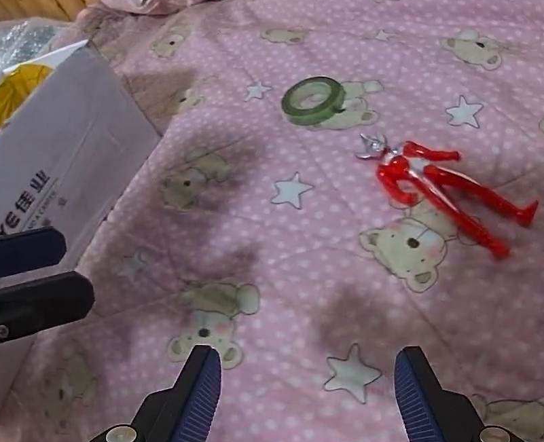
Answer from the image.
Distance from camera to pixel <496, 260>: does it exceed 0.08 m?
yes
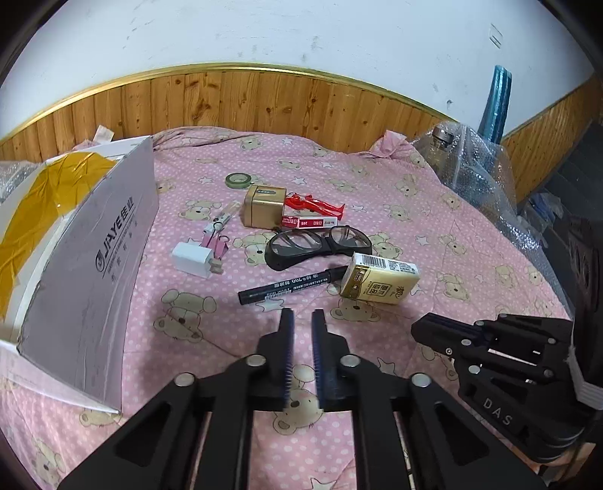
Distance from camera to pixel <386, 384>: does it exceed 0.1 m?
no
